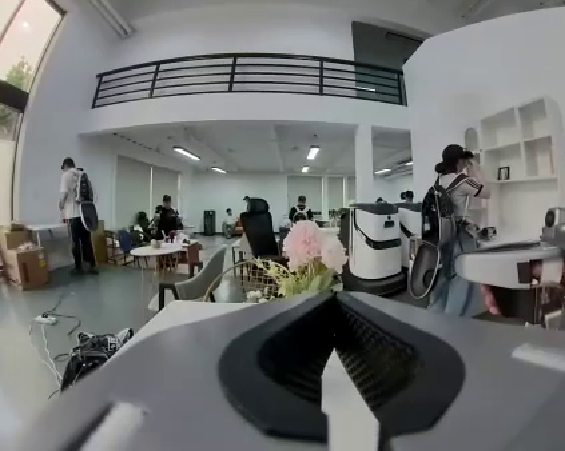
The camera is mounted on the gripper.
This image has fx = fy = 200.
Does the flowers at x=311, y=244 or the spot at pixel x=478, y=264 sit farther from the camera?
the flowers at x=311, y=244
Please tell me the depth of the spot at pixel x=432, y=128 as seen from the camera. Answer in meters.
2.186 meters
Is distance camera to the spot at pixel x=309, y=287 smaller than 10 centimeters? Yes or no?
no
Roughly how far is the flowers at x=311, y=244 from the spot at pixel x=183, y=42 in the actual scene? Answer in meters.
4.879 meters
